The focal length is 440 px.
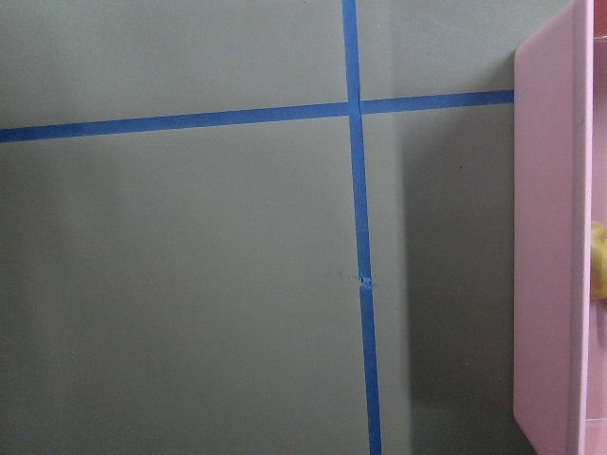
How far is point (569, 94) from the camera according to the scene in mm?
248

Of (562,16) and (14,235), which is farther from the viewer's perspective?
(14,235)

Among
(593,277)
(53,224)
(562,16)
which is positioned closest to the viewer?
(562,16)

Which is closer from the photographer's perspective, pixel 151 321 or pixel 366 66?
pixel 366 66

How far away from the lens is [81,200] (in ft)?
1.11

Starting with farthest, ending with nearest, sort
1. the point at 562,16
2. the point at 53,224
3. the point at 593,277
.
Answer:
the point at 53,224, the point at 593,277, the point at 562,16

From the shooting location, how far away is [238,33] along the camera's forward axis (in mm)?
324

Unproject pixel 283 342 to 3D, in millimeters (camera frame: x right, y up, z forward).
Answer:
(-17, -90, 353)

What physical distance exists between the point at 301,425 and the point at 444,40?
1.049 feet

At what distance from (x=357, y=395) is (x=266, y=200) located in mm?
174

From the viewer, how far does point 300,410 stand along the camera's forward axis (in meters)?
0.36

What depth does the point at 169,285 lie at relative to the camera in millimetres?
348

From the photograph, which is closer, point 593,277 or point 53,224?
point 593,277

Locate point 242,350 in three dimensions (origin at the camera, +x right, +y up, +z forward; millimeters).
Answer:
(-49, -96, 354)

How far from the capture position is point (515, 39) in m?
0.32

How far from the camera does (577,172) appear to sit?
24.4 cm

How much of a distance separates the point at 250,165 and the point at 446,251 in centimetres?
16.5

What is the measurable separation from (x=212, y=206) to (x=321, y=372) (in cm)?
15.8

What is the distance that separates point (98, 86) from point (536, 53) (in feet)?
1.01

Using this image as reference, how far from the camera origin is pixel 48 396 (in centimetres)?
36.0

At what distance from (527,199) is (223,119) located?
0.748 ft

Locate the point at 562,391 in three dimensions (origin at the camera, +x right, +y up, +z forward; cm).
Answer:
(15.9, -9.9, 27.0)

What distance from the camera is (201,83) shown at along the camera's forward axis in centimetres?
32.8
